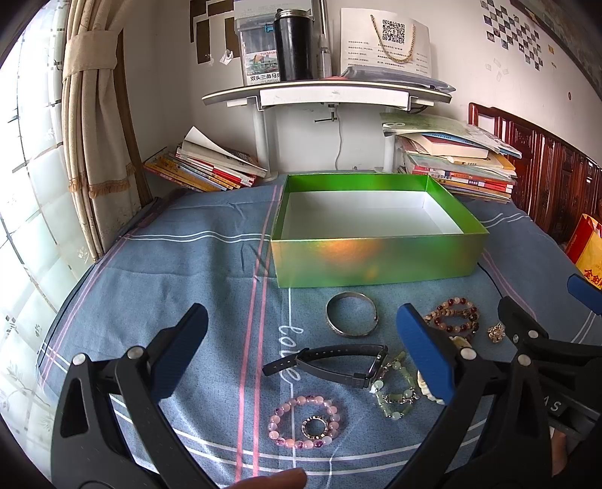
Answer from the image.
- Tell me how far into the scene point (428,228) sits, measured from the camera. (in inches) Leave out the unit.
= 14.4
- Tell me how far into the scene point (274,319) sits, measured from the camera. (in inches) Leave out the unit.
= 9.7
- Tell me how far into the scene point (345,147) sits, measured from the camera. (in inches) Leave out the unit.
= 25.1
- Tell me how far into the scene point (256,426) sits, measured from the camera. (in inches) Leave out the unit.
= 5.7
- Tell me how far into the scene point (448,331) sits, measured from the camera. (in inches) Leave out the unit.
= 8.0
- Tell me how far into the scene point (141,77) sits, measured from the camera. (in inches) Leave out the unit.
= 16.1
